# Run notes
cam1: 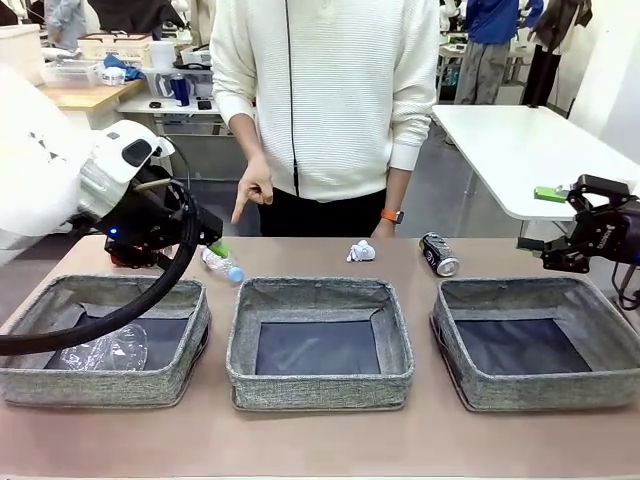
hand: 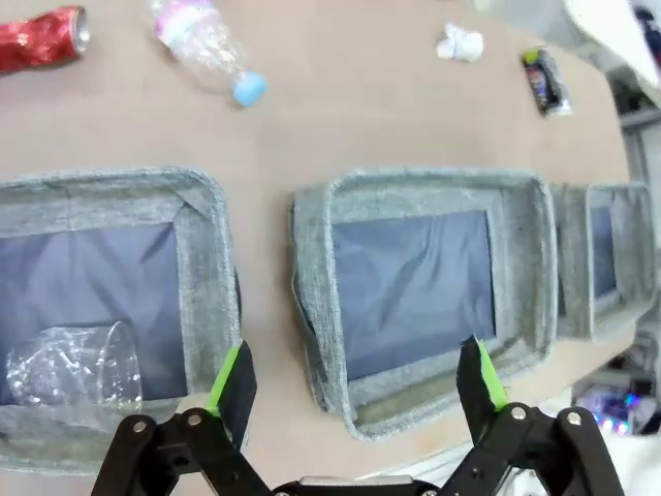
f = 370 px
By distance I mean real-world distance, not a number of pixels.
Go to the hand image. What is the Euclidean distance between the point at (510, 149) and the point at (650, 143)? My estimate is 89.6 in.
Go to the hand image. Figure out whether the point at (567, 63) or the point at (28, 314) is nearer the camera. The point at (28, 314) is closest.
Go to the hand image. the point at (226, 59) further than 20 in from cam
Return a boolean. false
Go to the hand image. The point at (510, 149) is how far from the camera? Approximately 18.4 in.
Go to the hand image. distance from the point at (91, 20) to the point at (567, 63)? Around 30.1 in, point to point.
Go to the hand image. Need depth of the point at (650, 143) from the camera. It's 68.0 in away.
